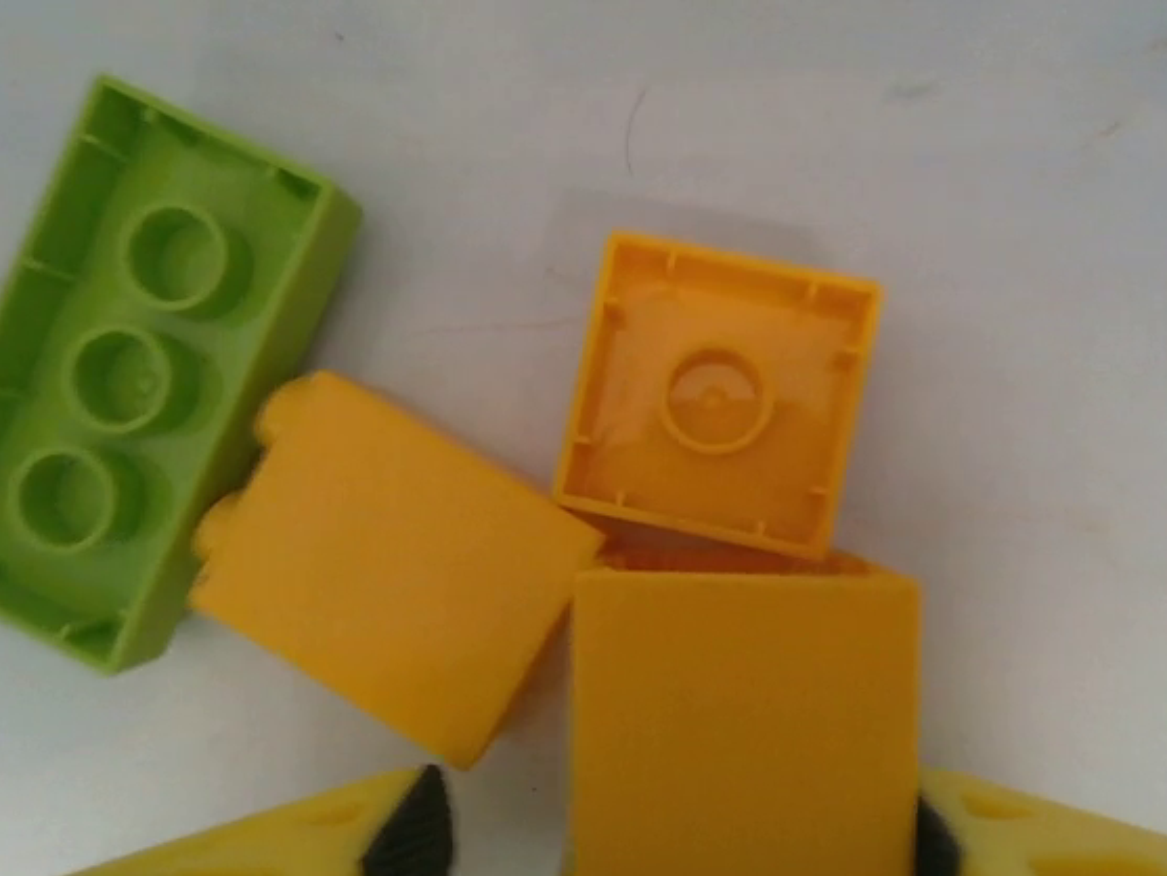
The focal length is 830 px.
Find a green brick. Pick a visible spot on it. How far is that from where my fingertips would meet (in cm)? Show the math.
Where the fingertips would meet: at (660, 808), depth ≈ 9.4 cm
Green brick: at (164, 298), depth ≈ 9.7 cm
Ahead = object depth - fingertip depth = 9.7 - 9.4 = 0.3 cm
Right of the fingertips ≈ -5.9 cm
Down from the fingertips ≈ -5.9 cm
Distance = √(ahead² + right² + down²) = √(0.3² + (-5.9)² + (-5.9)²) = 8.3 cm
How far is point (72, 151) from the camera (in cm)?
9.5
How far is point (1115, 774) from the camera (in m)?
0.104
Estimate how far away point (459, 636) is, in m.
0.092
